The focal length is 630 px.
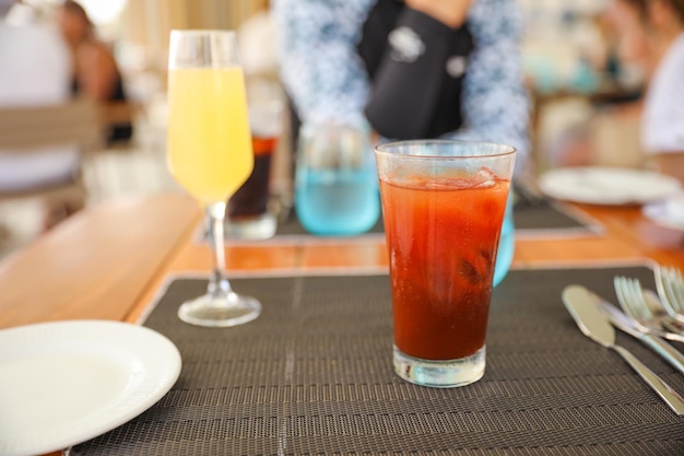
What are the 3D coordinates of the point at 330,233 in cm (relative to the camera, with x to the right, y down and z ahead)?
(-2, 1, 103)

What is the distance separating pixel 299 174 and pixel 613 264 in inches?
19.6

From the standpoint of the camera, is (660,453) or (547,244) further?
(547,244)

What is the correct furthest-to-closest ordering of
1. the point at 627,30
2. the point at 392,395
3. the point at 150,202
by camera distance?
the point at 627,30 → the point at 150,202 → the point at 392,395

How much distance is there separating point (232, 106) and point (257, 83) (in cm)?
293

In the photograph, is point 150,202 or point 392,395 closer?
point 392,395

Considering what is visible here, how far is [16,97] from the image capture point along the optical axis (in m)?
2.42

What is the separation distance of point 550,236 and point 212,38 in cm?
60

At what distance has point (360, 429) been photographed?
0.46 metres

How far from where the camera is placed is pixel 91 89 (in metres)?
4.15

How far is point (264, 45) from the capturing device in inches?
197

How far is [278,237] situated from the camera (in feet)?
3.34

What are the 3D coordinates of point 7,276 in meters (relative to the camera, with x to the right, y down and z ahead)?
(-0.45, 0.06, 0.85)

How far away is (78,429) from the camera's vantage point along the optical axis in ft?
1.39

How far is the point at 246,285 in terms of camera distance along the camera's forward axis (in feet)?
2.65

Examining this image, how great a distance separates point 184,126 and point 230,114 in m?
0.06

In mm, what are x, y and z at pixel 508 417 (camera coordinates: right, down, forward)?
(128, 145, 479)

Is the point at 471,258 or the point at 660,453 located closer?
the point at 660,453

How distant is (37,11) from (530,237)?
10.9 feet

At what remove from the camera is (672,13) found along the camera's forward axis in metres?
2.91

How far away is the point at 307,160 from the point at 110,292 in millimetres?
382

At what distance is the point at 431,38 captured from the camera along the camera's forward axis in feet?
4.02

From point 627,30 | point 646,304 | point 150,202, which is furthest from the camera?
point 627,30
